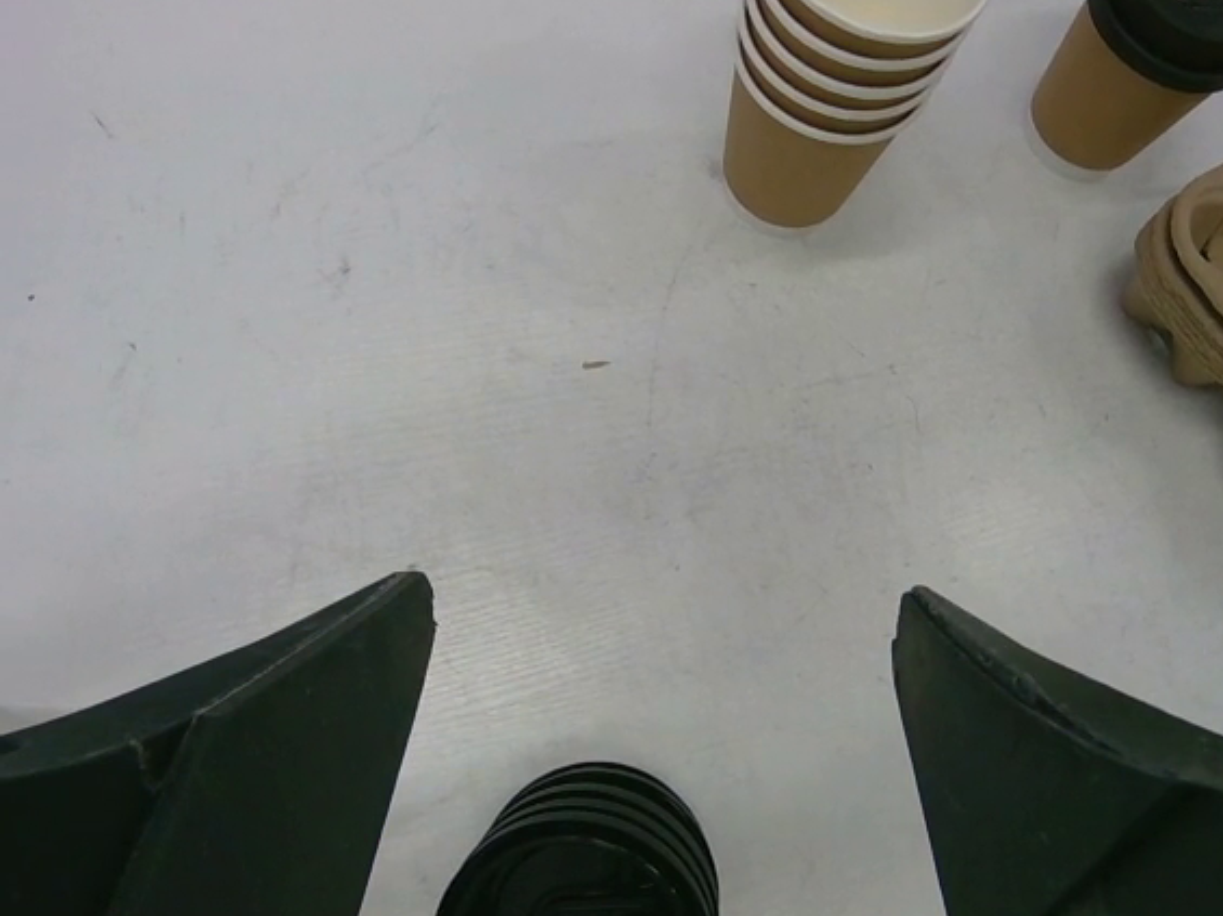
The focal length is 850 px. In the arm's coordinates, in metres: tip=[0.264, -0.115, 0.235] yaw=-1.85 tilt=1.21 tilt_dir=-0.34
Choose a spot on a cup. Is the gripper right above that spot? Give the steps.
Cup: at (1156, 42)
Where the gripper would land: (596, 704)
Error right in the image ≈ 0.232 m
Error up in the image ≈ 0.286 m
Image right, in the arm's axes = (cos(yaw), sin(yaw)) = (cos(-1.85), sin(-1.85)) = (-0.276, -0.961)
Image up, in the arm's axes = (-sin(yaw), cos(yaw)) = (0.961, -0.276)
Move = error right × image right + error up × image up = 0.232 × (-0.276, -0.961) + 0.286 × (0.961, -0.276) = (0.211, -0.302) m
New position = tip + move = (0.264, -0.115) + (0.211, -0.302) = (0.475, -0.417) m
Distance to move = √(0.211² + (-0.302)²) = 0.368 m
Lined up (within 0.02 m)? 0.368 ≥ 0.02, so no
